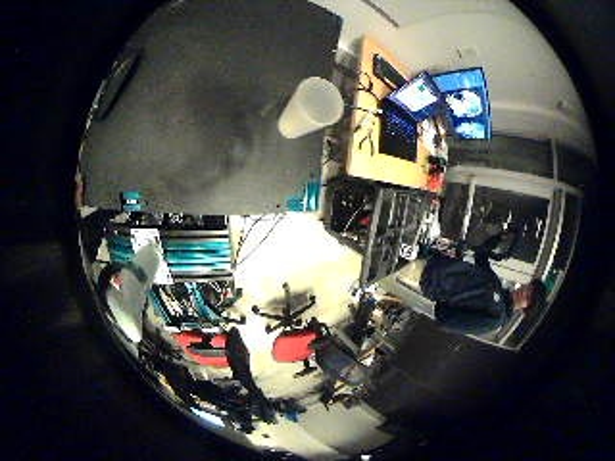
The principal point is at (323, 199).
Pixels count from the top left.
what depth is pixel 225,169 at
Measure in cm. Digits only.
28.6
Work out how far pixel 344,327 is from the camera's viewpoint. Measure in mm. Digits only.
2023
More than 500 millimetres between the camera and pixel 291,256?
yes
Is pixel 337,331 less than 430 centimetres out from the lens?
yes
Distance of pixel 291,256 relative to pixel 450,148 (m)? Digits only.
2.832
